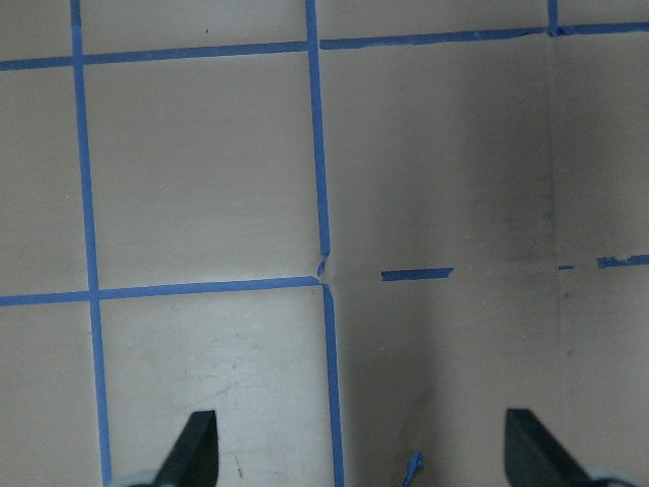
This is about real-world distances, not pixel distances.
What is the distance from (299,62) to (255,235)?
184mm

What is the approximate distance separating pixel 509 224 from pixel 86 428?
19.27 inches

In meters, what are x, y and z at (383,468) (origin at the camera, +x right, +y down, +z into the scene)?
(0.057, 0.236, 0.490)

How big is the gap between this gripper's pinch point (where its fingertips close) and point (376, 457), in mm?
371

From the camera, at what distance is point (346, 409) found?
19.26 inches

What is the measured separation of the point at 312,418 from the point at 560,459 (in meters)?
0.404

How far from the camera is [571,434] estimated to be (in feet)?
1.609

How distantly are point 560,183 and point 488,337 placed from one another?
0.176 meters

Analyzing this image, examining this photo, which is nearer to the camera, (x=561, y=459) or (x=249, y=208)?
(x=561, y=459)

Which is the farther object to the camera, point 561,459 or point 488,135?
point 488,135

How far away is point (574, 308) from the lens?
1.600 ft

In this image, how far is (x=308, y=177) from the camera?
1.591 feet

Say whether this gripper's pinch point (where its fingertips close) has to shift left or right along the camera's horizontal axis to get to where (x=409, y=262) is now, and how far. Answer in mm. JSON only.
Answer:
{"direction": "right", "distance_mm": 72}

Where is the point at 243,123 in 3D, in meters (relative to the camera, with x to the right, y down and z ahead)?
(-0.088, -0.124, 0.484)

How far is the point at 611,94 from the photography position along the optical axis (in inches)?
19.04

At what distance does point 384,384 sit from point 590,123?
344 mm

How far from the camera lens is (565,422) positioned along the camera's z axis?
490mm

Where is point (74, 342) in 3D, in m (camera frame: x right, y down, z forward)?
(-0.265, 0.103, 0.487)

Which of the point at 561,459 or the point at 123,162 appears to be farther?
the point at 123,162

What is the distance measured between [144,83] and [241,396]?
0.339 metres

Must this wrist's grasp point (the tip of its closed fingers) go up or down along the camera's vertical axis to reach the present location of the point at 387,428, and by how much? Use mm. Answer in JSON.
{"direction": "down", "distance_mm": 135}

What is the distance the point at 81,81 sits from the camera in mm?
483

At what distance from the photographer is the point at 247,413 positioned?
489 millimetres

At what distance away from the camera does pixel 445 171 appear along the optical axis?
0.485 m

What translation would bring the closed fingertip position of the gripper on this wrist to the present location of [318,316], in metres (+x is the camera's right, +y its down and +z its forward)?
(-0.022, 0.017, 0.327)
